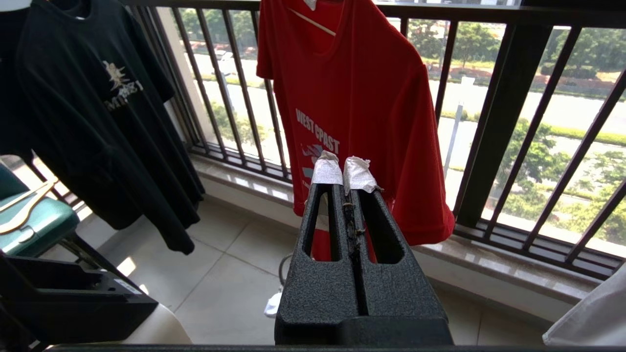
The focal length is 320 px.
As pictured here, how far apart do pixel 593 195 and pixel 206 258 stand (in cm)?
158.9

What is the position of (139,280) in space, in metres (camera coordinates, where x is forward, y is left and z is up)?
(1.567, 0.877, -0.514)

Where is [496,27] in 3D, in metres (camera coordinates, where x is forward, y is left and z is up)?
(0.780, -0.448, 0.372)

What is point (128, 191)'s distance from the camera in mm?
810

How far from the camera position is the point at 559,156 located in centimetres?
89.4

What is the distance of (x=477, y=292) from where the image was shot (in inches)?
47.90

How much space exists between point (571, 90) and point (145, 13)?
1589mm

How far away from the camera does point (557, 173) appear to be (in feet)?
3.029

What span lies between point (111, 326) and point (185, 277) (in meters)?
1.377

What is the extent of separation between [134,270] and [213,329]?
0.597 meters

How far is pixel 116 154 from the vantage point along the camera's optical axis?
767 millimetres

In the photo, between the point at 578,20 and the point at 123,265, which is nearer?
the point at 578,20

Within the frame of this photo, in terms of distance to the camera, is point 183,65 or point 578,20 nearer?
point 578,20

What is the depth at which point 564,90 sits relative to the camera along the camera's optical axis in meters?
0.792

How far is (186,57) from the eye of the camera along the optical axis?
4.890 feet

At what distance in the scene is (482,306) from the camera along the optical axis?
128.4 centimetres

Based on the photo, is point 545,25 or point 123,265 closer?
point 545,25
